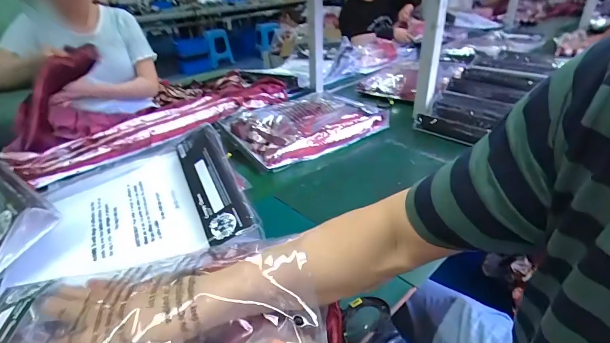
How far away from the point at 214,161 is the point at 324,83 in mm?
816

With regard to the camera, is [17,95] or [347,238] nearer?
[347,238]

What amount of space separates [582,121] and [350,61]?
1.345 meters

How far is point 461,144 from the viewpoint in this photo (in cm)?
86.7

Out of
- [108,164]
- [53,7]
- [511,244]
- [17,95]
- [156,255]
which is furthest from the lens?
[17,95]

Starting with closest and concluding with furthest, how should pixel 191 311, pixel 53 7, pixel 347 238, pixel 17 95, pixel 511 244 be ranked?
pixel 511 244 → pixel 191 311 → pixel 347 238 → pixel 53 7 → pixel 17 95

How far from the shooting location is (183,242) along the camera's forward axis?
1.893 feet

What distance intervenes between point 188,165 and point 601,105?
2.095 ft

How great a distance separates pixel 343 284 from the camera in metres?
0.357

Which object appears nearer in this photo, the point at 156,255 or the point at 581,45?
the point at 156,255

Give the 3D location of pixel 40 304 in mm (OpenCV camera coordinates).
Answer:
(-304, 153, 394)

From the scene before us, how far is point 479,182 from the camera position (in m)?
0.272

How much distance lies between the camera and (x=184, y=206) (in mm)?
635

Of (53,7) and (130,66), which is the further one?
(130,66)

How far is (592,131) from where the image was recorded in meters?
0.198

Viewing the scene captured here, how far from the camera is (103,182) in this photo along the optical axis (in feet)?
2.272

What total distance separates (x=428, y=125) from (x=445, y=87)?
9.26 inches

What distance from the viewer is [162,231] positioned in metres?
0.600

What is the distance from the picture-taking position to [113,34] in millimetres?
1198

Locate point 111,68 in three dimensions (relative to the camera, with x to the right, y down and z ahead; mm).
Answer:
(-678, -359, 1198)

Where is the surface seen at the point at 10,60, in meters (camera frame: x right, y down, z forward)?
(-0.914, -0.343, 1.061)

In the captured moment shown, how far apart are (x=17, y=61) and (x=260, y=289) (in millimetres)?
1213

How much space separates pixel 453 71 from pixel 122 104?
48.99 inches
